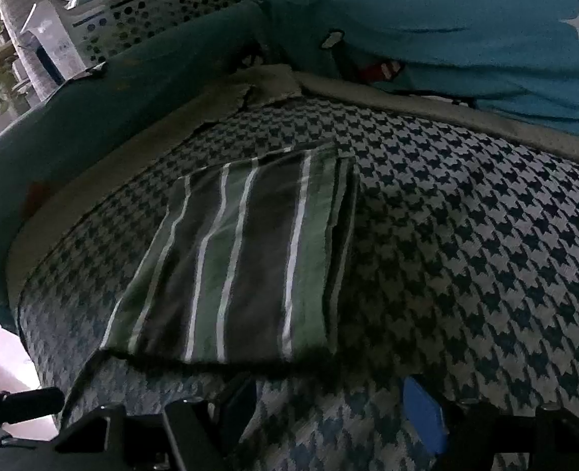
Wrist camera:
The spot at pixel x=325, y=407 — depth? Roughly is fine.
about 20cm
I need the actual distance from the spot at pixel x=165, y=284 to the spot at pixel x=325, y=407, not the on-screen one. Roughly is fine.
about 16cm
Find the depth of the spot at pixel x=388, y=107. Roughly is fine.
about 43cm
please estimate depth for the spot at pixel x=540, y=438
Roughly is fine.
about 6cm
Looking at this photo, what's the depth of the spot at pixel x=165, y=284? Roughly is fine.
about 29cm
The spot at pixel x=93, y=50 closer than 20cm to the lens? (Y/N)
N
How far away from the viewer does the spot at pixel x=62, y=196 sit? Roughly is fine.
about 45cm
